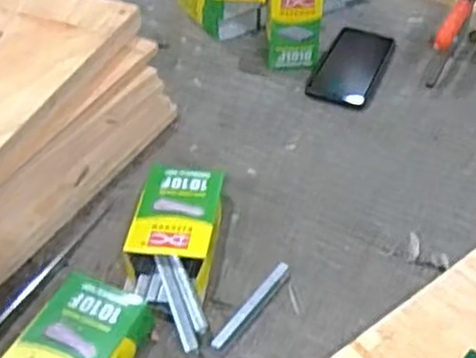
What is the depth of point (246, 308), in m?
0.61
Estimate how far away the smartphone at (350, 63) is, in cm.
92.3
